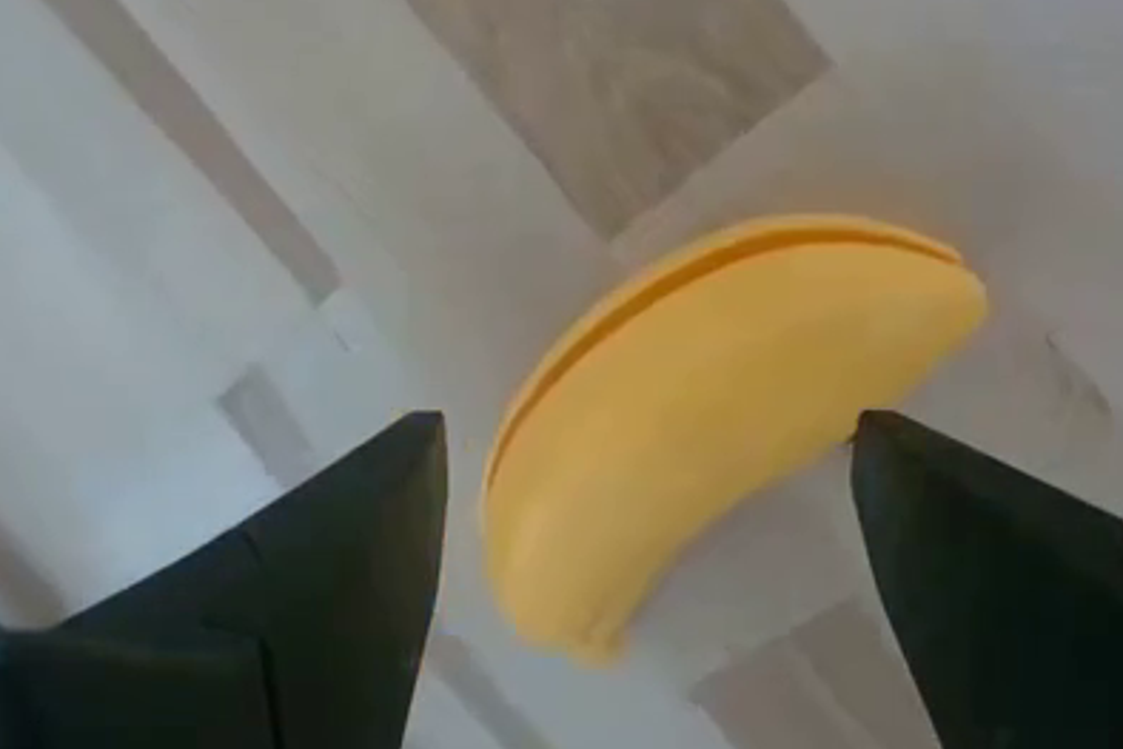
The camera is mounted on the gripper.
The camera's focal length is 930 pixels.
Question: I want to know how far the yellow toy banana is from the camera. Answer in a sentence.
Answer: The yellow toy banana sits about 12.3 cm away.

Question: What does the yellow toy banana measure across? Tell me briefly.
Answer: Around 3.4 cm, I'd say.

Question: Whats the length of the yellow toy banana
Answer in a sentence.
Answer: It comes to about 7.8 cm.

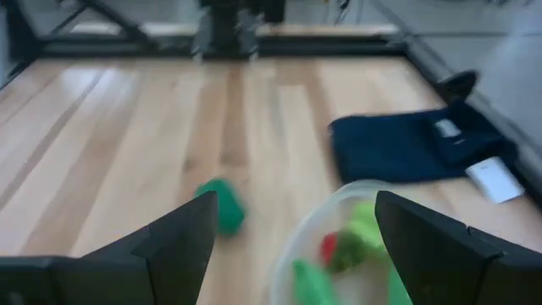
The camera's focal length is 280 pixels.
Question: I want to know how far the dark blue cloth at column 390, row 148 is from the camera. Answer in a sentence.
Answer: The dark blue cloth at column 390, row 148 sits about 35.2 cm away.

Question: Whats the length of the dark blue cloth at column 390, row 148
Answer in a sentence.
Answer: It comes to about 20.0 cm.

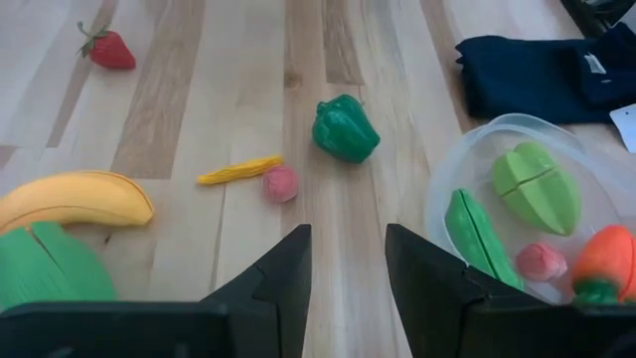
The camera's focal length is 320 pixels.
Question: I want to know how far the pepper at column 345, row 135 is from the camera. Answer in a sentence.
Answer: The pepper at column 345, row 135 sits about 25.3 cm away.

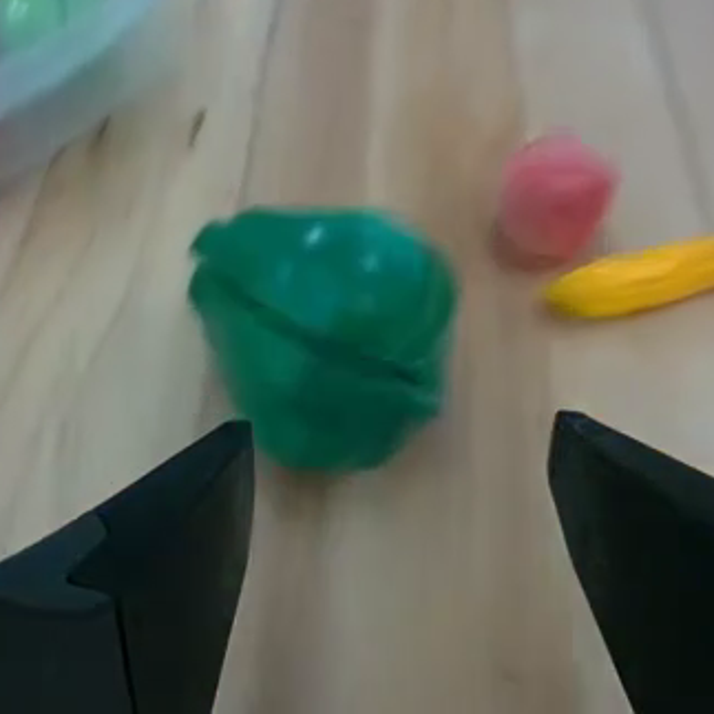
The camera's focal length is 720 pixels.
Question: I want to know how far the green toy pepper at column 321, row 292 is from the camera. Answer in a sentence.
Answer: The green toy pepper at column 321, row 292 sits about 12.1 cm away.

